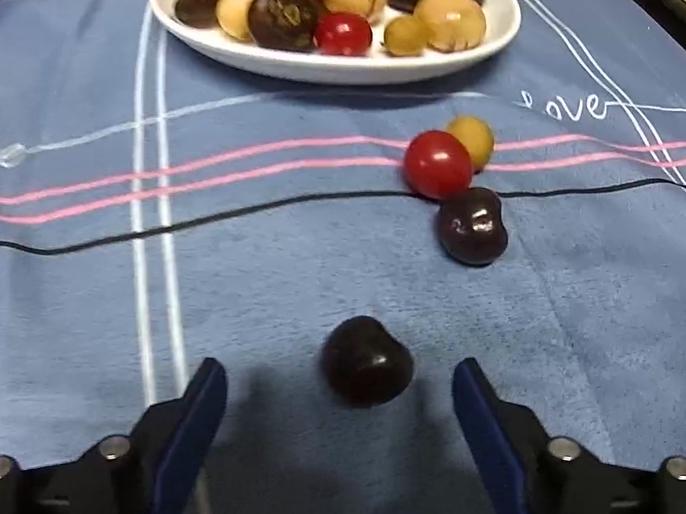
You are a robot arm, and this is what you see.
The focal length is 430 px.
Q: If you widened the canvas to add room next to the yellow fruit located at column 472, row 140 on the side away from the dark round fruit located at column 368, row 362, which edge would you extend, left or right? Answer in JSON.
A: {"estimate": "right"}
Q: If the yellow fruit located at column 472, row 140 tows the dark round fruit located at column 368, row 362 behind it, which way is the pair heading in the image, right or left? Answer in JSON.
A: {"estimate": "right"}
